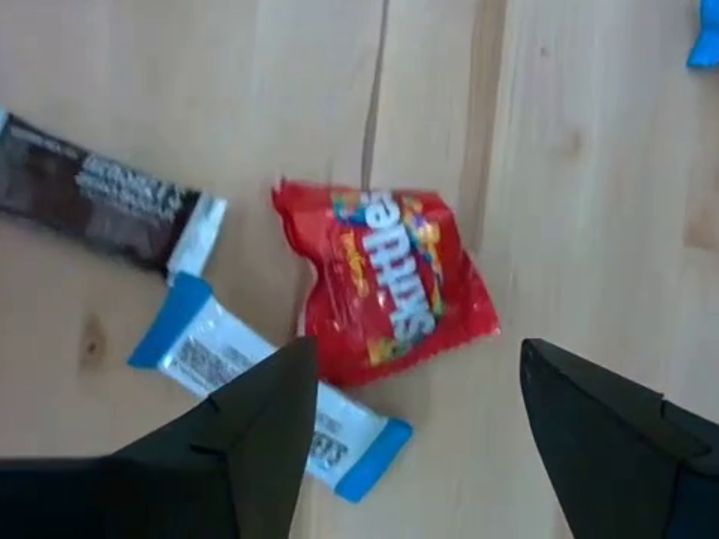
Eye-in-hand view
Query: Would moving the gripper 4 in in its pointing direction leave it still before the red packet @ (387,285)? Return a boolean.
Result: false
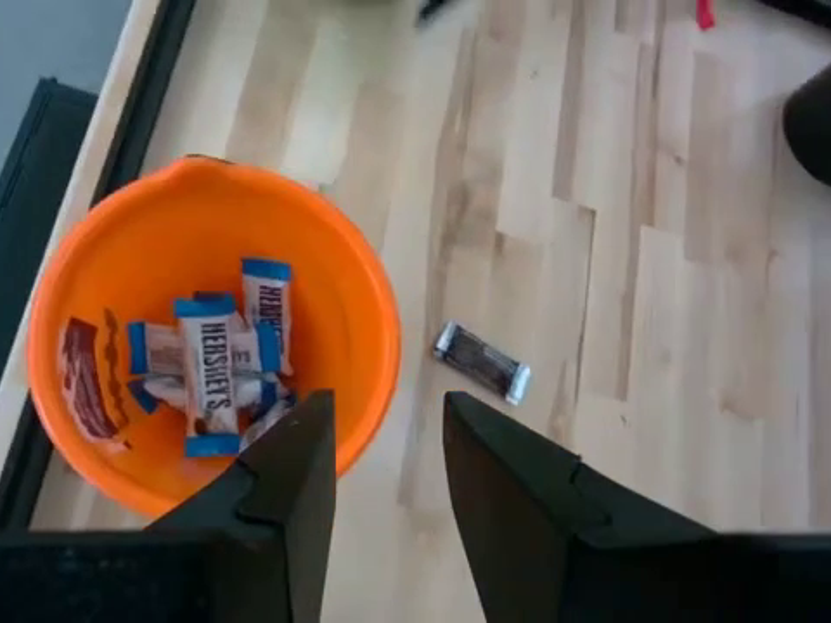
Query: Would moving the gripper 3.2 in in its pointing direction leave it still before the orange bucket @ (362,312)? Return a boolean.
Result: true
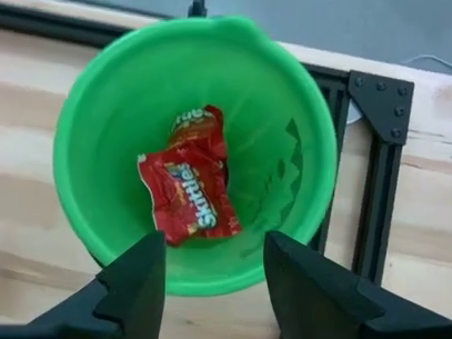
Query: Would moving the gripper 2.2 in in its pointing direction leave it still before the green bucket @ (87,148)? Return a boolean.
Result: true
